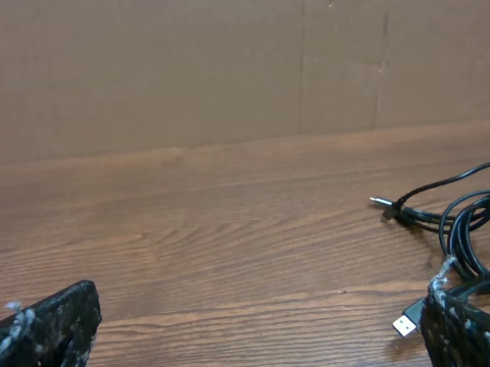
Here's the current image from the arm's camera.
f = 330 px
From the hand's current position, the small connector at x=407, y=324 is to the right.
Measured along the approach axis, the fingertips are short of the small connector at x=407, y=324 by 10.1 centimeters.
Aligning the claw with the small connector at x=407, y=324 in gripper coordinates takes 10.5 centimeters to the right and 12.6 centimeters down.
